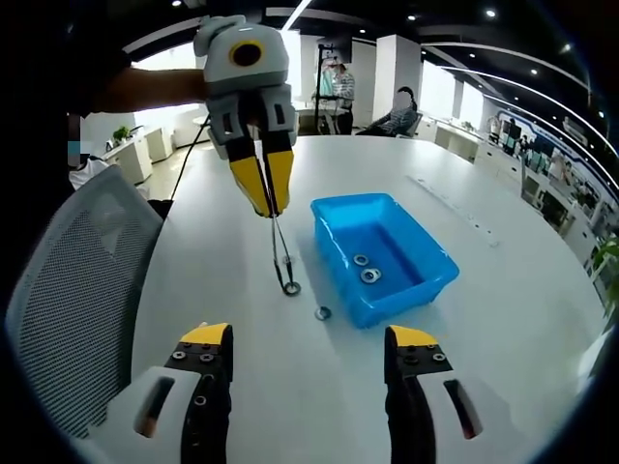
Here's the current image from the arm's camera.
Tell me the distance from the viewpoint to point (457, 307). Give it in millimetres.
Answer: 193mm.
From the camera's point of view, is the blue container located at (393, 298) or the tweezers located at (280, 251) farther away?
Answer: The tweezers.
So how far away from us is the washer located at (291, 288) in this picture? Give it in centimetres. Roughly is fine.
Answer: 22cm.
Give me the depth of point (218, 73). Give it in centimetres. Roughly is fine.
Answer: 12cm.
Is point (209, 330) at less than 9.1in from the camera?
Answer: Yep.
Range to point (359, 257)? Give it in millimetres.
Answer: 255mm.
